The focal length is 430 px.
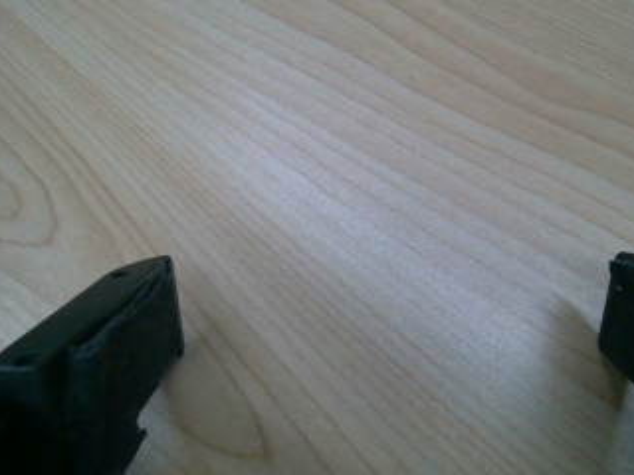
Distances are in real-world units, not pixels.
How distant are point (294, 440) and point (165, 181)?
73mm

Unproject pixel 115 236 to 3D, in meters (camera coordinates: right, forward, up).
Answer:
(-0.050, 0.111, 0.000)

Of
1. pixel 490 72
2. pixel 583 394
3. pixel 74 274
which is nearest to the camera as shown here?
pixel 583 394

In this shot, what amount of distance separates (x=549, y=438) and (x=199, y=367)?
74 millimetres

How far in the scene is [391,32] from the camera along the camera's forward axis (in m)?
0.140

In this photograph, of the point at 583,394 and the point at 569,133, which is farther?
the point at 569,133

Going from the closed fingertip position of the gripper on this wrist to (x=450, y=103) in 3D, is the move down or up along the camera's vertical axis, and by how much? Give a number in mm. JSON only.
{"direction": "up", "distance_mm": 48}

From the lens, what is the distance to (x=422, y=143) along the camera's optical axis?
118 mm

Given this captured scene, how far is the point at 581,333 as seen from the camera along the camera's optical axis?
0.302 ft

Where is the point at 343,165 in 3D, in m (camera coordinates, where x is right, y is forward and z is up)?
(0.007, 0.116, 0.020)

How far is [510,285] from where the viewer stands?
9.8 centimetres

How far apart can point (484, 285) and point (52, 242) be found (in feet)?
0.347

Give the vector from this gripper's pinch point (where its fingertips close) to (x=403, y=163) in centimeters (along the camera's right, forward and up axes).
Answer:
(0.6, 0.4, 2.9)

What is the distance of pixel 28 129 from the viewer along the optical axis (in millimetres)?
128

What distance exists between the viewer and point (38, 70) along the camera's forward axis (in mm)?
140

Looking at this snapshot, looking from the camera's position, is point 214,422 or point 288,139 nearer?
point 214,422

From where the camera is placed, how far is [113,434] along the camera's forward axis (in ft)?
0.214

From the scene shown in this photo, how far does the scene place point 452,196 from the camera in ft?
0.360

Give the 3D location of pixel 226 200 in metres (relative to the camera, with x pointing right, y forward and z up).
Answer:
(-0.023, 0.113, 0.009)

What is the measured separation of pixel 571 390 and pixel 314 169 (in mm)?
80

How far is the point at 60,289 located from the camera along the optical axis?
0.105 m

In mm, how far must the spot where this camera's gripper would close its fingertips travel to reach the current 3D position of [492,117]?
56

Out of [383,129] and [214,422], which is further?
[383,129]

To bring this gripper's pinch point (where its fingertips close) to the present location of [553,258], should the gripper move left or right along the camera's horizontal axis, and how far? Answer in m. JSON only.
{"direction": "right", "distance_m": 0.040}

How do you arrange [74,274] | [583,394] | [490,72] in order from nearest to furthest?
[583,394], [74,274], [490,72]

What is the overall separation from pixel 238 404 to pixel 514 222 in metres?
0.078
